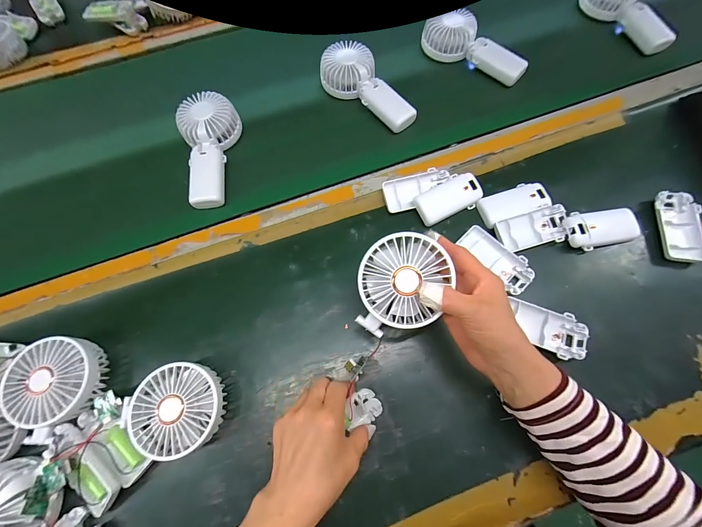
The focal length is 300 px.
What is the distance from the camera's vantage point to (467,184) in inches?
15.89

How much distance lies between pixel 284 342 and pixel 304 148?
308 mm

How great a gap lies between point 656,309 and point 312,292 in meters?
0.412

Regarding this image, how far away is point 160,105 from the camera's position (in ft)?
1.970

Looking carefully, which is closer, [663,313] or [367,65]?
[663,313]

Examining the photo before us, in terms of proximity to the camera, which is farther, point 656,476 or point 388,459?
point 388,459

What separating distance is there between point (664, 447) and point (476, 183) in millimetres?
348

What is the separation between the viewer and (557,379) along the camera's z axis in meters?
0.253

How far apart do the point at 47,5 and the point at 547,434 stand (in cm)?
110.4

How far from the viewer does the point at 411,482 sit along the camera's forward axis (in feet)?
1.008

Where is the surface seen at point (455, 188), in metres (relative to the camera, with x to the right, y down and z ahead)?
(0.137, -0.100, 0.400)

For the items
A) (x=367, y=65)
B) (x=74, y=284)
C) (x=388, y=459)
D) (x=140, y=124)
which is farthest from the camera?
(x=140, y=124)

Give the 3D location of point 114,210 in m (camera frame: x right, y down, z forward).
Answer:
(-0.385, -0.087, 0.493)

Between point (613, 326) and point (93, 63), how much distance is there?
918 millimetres

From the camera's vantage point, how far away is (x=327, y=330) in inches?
14.52

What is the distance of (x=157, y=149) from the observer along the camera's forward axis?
50.5 cm

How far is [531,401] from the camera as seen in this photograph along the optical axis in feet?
0.836

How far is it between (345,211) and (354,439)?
0.268 meters

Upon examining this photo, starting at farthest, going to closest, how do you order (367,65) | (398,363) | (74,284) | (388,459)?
(367,65)
(74,284)
(398,363)
(388,459)

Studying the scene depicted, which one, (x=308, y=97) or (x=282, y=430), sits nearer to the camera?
(x=282, y=430)

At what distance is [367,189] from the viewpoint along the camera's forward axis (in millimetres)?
424

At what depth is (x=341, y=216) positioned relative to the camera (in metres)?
0.411

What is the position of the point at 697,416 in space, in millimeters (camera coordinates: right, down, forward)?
(372, 164, 325)
